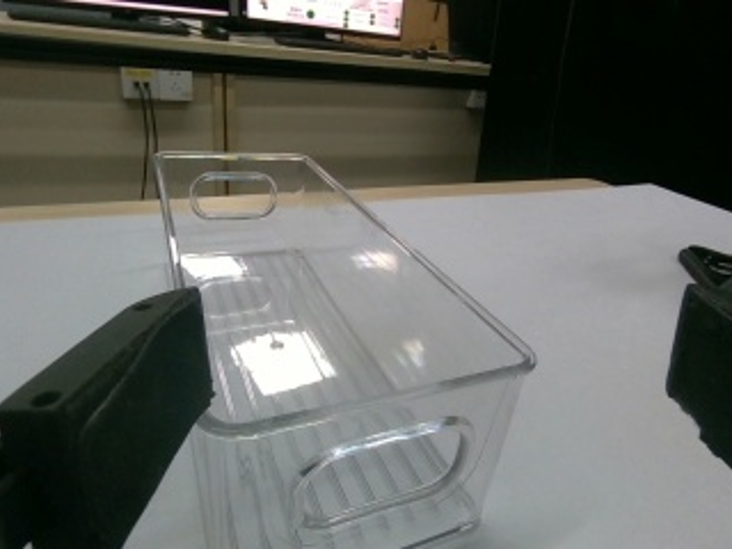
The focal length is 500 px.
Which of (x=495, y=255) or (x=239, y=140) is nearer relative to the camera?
(x=495, y=255)

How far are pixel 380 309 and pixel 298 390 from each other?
5.7 centimetres

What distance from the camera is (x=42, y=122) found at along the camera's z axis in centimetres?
126.1

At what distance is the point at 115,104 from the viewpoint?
4.329 ft

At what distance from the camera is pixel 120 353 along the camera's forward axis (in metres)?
0.069

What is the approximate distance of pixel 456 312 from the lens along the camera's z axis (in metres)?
0.186

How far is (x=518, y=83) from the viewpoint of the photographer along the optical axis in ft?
4.817

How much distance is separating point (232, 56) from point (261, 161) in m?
0.865

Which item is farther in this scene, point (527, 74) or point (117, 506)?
point (527, 74)

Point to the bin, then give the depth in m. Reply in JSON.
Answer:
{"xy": [362, 378], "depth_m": 0.257}

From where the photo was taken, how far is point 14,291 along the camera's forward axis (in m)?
0.305

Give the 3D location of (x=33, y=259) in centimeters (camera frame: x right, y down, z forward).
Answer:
(-22.1, -1.0, 33.9)

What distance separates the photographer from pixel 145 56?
999 mm

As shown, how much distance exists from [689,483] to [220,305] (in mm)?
262

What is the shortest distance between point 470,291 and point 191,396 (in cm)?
28.7

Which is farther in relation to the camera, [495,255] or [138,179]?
[138,179]

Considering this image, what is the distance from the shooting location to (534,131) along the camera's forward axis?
157.0cm

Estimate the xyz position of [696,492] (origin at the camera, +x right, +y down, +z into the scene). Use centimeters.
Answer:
(14.2, 9.4, 20.5)
